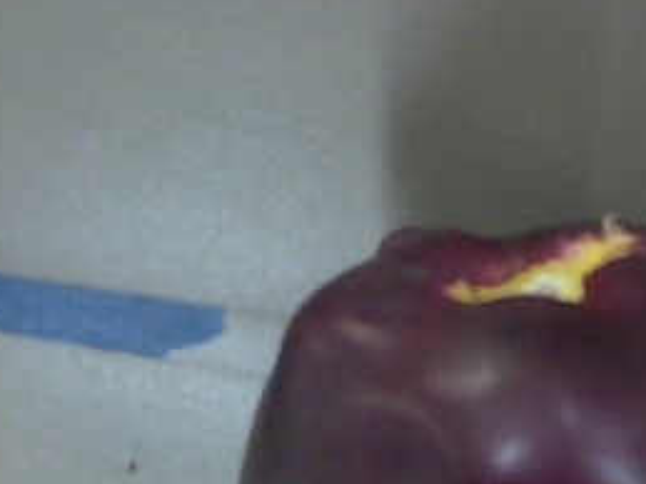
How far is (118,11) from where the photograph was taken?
6.36 inches

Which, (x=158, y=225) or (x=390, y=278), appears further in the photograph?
(x=158, y=225)

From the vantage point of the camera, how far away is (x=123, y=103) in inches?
6.55

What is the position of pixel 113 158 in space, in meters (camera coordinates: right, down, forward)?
(-0.030, -0.012, 0.170)

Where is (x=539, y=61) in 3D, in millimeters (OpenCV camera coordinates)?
(28, -24, 149)

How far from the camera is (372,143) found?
0.16 m

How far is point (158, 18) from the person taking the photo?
160 mm

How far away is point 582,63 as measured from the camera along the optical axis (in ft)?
0.48

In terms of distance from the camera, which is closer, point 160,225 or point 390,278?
point 390,278

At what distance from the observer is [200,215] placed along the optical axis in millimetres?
170

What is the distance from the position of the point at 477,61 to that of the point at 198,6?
0.04 meters

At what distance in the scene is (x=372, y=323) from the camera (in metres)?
0.13

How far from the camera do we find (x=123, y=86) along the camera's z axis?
0.543 ft

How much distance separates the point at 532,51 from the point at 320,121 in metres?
0.03

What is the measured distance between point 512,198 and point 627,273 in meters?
0.02

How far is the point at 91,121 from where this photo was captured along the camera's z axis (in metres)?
0.17

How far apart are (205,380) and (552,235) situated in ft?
0.20

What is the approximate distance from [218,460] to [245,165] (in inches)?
1.89

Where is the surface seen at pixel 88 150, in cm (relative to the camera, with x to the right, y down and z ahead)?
(-3.3, -1.3, 17.1)
